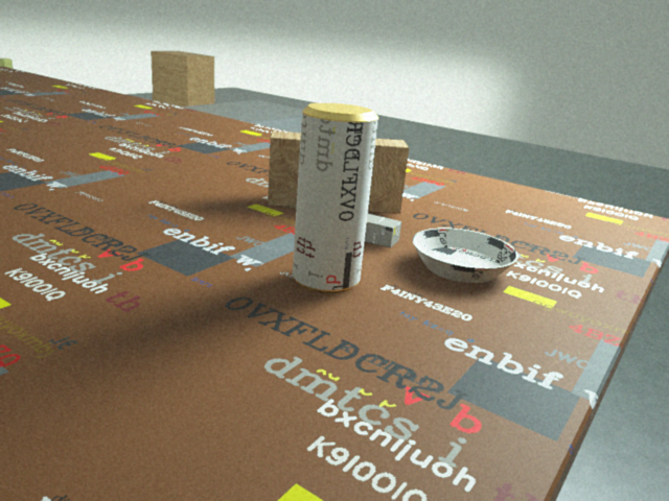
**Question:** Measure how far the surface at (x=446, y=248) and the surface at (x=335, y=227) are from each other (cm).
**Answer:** 15.6 centimeters

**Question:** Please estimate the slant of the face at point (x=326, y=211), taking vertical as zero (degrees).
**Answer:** 0°

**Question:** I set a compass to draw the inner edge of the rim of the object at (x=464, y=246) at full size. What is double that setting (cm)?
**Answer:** 8.7 centimeters

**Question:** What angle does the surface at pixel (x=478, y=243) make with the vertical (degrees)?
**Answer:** 35°

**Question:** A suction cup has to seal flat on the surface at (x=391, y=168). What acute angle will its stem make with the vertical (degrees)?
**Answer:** 90°

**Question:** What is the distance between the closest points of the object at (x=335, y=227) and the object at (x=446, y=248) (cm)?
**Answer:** 5.5 centimeters

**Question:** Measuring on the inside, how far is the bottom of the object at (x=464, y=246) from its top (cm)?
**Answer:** 1.5 centimeters

